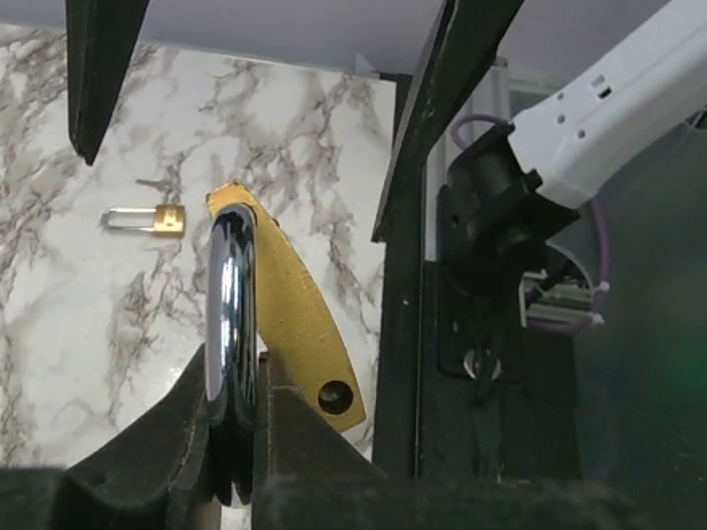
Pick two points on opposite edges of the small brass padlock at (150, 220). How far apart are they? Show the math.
Actual span: about 7.5 cm
Opposite edges: (102, 220), (183, 220)
Span in the image = 183 - 102 = 81 px
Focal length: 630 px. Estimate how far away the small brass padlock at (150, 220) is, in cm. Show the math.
Distance = focal length * actual span / span in the image = 630 * 7.5 / 81 = 58.3 cm
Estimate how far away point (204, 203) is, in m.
0.584
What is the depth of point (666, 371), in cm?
52.0
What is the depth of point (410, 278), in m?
0.555
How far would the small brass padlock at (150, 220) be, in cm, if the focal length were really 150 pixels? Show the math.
Distance = focal length * actual span / span in the image = 150 * 7.5 / 81 = 13.9 cm
